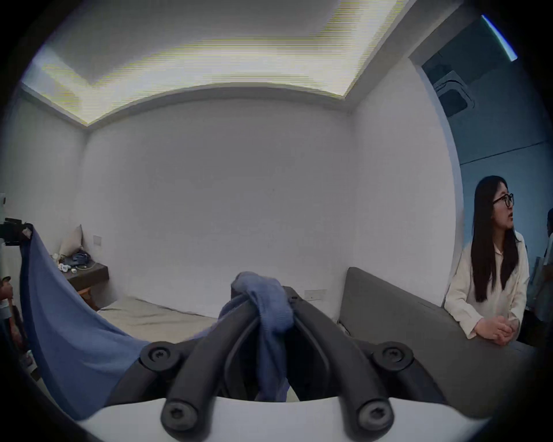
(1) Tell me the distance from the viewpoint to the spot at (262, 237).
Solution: 115.2 cm
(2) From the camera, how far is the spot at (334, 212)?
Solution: 119.2 cm
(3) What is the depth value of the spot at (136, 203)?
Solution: 107.1 cm
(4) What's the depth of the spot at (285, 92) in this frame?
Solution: 106.5 cm
